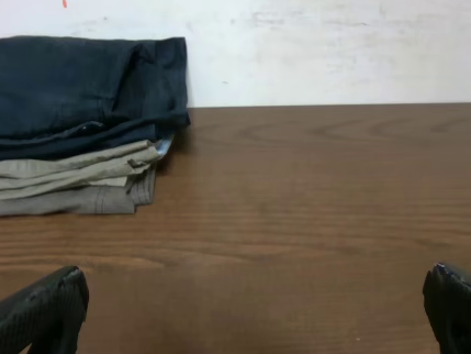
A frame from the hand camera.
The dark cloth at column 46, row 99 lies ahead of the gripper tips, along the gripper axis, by 32.6 cm.
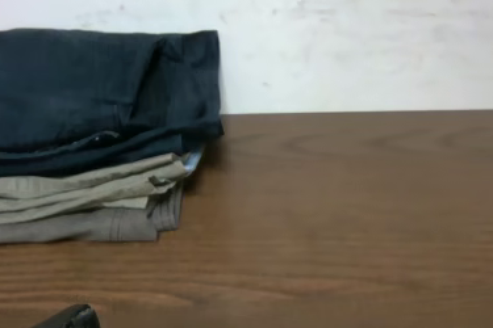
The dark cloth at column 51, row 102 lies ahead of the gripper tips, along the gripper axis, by 32.9 cm.
